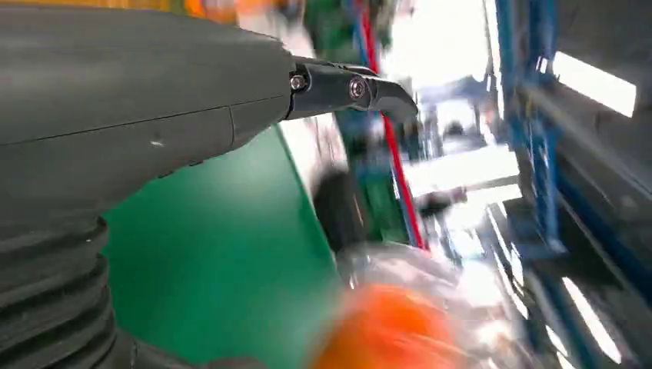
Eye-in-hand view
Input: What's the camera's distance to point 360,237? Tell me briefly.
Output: Approximately 101.2cm.
